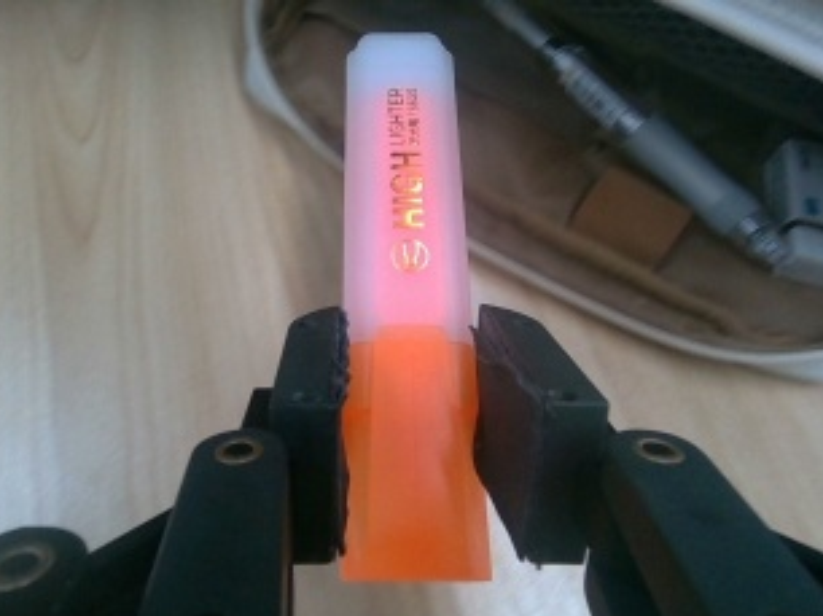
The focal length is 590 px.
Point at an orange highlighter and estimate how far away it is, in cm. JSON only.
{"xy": [418, 501], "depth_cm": 7.9}
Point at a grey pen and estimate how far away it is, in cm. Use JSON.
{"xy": [727, 208], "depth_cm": 15.1}
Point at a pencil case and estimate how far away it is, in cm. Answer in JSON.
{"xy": [579, 224], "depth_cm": 15.9}
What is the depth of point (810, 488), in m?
0.140
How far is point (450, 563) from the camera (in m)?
0.077
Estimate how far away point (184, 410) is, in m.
0.150
